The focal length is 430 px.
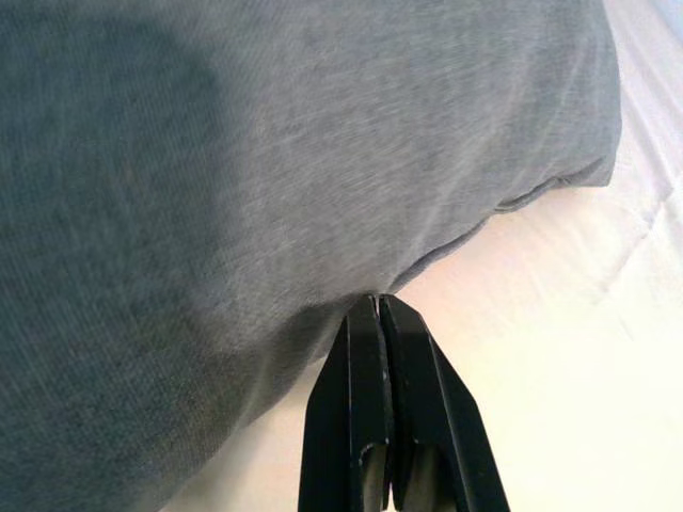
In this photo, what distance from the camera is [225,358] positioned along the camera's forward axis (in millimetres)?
79

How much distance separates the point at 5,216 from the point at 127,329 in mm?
24

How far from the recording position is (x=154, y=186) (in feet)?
0.224

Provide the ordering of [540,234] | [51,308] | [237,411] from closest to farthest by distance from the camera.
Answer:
[51,308] < [237,411] < [540,234]

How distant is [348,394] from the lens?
0.070m

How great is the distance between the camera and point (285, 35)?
76 mm

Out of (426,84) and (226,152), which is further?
(426,84)

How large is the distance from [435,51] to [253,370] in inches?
3.01

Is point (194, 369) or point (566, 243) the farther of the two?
point (566, 243)

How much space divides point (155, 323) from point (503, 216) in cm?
16.4

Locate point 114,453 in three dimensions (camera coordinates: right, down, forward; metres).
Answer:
(-0.038, 0.035, 0.073)

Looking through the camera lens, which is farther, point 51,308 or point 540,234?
point 540,234

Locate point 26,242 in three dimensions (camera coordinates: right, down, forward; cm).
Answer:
(-4.7, -0.1, 6.4)

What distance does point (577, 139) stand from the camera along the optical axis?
148 mm

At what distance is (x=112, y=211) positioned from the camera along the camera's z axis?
0.219 feet

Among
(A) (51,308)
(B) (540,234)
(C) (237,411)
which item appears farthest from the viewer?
(B) (540,234)

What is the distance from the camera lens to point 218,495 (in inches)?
4.02

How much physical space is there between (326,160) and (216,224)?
0.024m

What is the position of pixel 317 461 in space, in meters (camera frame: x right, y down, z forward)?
(-0.003, 0.031, 0.062)

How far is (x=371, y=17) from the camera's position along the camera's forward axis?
83 mm

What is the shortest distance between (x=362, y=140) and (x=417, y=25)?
27 mm

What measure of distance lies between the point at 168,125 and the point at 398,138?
4.5cm

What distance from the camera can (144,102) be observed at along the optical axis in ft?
0.224
